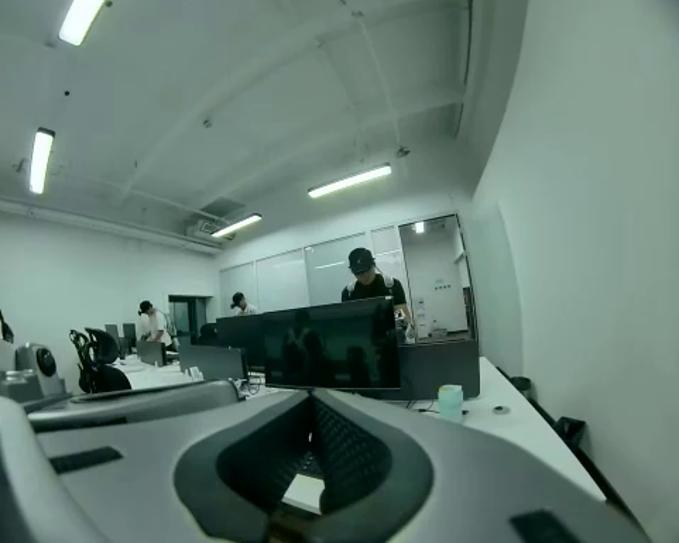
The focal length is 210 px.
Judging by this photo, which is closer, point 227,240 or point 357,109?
point 357,109

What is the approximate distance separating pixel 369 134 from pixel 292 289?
9.077ft

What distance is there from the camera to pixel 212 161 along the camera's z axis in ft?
8.998

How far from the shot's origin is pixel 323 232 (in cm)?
358.7

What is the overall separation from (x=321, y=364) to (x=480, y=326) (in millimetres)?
3156

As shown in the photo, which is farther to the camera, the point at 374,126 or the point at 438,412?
the point at 374,126

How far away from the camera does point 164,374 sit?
1266mm

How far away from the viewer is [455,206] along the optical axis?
2873 mm

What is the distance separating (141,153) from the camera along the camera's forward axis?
1966mm

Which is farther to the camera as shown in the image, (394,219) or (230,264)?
(230,264)

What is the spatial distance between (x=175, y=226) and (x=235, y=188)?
73.58 inches

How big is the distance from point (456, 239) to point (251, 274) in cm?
374.1

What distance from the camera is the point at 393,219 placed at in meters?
3.194

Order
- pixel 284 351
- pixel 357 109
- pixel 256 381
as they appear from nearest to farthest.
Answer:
pixel 284 351
pixel 256 381
pixel 357 109

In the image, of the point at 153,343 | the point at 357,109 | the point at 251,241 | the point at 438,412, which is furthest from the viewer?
the point at 251,241

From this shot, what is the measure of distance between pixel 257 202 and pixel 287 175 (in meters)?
1.077

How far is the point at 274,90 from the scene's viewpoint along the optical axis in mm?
1921

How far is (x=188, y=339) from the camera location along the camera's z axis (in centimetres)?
394.4

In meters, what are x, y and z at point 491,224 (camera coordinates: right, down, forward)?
(1.765, -0.556, 2.217)

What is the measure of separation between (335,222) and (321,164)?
99.3 centimetres

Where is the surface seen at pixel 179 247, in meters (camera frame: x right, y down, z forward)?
(-3.497, -0.589, 3.972)

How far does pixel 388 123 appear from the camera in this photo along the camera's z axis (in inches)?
102.56

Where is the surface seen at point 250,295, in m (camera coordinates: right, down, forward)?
(-1.812, 0.479, 4.095)
